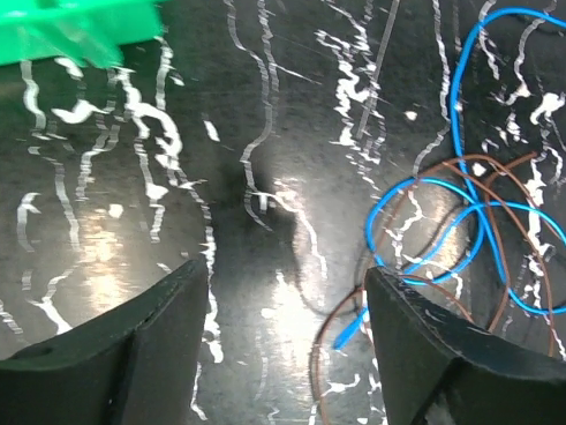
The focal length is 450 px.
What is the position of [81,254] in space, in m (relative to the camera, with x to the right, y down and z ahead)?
(-0.096, 0.020, 0.215)

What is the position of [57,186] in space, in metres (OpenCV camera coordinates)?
(-0.105, -0.012, 0.210)

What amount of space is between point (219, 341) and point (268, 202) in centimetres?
7.5

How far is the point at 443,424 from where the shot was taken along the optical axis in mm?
77

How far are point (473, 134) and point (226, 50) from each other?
13.6 centimetres

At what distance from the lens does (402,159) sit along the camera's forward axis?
23.4 cm

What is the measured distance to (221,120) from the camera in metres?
0.218

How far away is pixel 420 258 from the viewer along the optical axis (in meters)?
0.241

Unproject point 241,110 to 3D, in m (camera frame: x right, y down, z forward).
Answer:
(-0.020, -0.049, 0.219)

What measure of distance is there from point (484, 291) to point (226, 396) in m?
0.153

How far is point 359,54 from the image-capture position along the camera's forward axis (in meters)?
0.225

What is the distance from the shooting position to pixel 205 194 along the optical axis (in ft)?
0.724

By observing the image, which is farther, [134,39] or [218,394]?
[218,394]

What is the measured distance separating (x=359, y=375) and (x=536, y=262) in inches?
4.74

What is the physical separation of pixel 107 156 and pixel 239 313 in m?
0.099

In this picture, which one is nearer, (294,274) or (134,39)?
(134,39)

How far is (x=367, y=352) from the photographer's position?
242 millimetres

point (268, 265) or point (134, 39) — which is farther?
point (268, 265)

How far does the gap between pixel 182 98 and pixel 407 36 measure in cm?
11.7

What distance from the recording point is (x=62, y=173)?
210mm

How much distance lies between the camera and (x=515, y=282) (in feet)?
0.823
